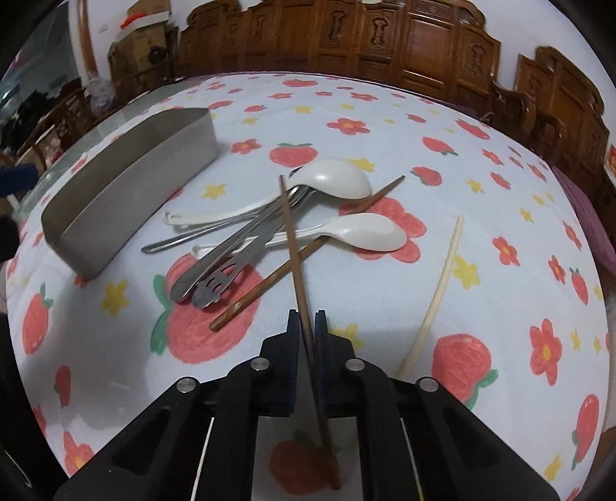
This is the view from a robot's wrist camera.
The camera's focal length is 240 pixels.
Which object has the greater depth, the table at pixel [501, 193] or the larger white plastic spoon at pixel [331, 179]? Reply in plain English.
Answer: The table lies farther out.
For this image, determine the depth of the dark brown wooden chopstick at pixel [295, 247]. Reply in plain English.
Answer: The depth is 0.154 metres.
Which of these two is further from the camera: the point at [302, 145], the pale chopstick at pixel [439, 293]? Reply in plain English.
Answer: Probably the point at [302, 145].
does the point at [269, 217] sit further than 0.4 metres away from the lens
Answer: nope
Which is the closer of the two, the point at [342, 283] or the point at [397, 222]? Reply in plain English.
Answer: It looks like the point at [342, 283] is nearer.
I'm checking: the point at [224, 143] further than 0.14 metres from the camera?
Answer: yep
If I'm looking through this camera, how far away is the point at [209, 371]? Reply in plain English.
Answer: 0.113 metres, roughly.
Kindly provide the distance between the point at [209, 371] and the table at pixel [501, 193]. Reply in plain English.
Answer: roughly 0.339 metres
